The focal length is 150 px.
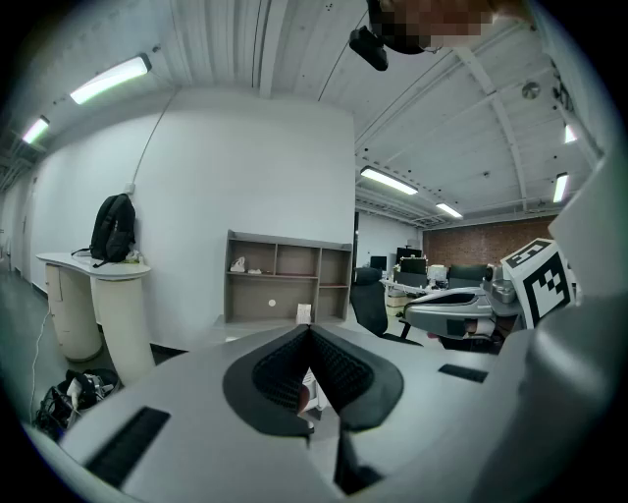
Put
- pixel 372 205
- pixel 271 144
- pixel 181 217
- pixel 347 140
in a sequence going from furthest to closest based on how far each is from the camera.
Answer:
pixel 372 205 > pixel 347 140 > pixel 271 144 > pixel 181 217

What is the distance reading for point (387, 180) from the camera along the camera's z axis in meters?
2.007

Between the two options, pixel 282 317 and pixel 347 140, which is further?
pixel 347 140

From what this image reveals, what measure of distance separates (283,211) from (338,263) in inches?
23.80

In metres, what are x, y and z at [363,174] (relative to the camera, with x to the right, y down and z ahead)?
(0.753, -1.124, 1.964)

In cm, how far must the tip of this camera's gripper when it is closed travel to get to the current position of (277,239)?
97.9

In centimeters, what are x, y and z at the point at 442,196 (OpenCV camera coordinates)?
(333.4, -138.8, 295.2)

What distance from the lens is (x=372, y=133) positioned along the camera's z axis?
1639 mm

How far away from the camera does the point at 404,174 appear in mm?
2460

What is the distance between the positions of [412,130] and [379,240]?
11.039ft

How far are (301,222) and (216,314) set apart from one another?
0.952m

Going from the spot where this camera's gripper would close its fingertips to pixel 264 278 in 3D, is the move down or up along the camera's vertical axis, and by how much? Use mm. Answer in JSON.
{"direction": "down", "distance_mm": 145}

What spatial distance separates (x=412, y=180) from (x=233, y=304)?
12.016 feet

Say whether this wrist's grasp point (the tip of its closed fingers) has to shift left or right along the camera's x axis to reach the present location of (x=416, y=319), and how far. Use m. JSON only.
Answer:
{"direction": "right", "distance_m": 0.111}

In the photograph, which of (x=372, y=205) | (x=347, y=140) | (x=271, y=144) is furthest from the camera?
(x=372, y=205)

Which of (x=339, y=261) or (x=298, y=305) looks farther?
(x=339, y=261)

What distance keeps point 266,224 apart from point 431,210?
16.545 feet

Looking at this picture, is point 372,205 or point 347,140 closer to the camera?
point 347,140

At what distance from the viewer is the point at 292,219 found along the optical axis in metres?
1.107

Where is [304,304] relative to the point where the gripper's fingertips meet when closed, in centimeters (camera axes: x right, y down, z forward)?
(-6.6, 36.2, 100.6)

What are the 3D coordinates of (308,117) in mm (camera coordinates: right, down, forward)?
(-34, -1312, 1160)

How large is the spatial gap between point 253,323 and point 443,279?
299.6cm

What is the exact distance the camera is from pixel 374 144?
1.871 metres

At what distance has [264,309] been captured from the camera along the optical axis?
1.024 metres

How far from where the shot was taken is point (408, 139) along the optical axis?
62.07 inches

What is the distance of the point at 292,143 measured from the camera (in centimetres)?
110.6

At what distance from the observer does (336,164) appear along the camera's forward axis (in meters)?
1.229
